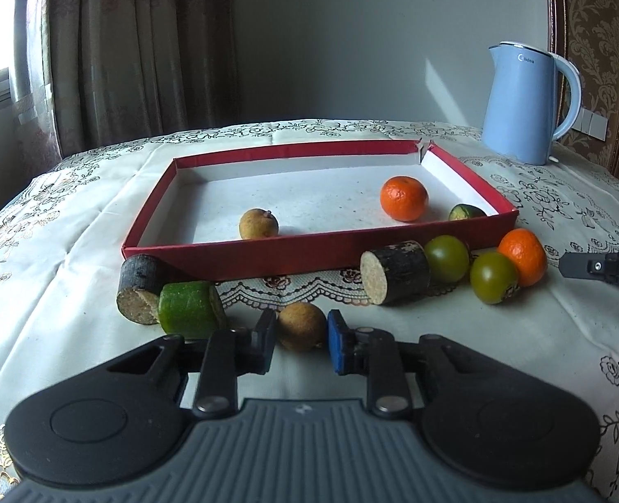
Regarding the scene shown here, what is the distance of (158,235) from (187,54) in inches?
40.97

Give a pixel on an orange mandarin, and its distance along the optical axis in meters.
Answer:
(404, 199), 0.251 meters

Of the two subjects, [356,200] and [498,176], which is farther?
[498,176]

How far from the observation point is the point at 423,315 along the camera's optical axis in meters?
0.18

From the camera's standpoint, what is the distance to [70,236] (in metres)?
0.25

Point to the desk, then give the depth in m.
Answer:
[86, 229], 0.261 m

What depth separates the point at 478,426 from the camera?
0.05 metres

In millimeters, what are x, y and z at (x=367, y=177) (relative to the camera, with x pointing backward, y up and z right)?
(-345, 86, 68)

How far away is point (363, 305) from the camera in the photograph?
18.9 cm

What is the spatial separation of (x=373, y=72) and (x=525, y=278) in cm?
106.7

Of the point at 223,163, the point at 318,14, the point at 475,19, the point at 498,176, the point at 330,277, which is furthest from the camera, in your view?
the point at 318,14

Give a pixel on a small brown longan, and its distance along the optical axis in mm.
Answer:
[301, 326], 142 mm

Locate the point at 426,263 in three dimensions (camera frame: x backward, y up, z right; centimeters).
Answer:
(-17.9, -0.8, 7.2)

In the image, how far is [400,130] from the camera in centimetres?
56.1

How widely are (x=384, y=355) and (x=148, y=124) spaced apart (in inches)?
36.81

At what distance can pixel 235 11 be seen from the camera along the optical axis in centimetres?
97.6

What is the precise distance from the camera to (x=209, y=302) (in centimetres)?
15.4

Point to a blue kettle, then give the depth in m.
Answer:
(529, 103), 0.407 m

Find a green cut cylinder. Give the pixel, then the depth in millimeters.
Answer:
(191,309), 150 millimeters

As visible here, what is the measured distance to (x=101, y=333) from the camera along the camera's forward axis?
159 mm

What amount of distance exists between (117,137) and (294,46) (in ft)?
2.55

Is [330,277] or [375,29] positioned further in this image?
[375,29]

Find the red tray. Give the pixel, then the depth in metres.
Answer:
(312, 261), 0.204 metres
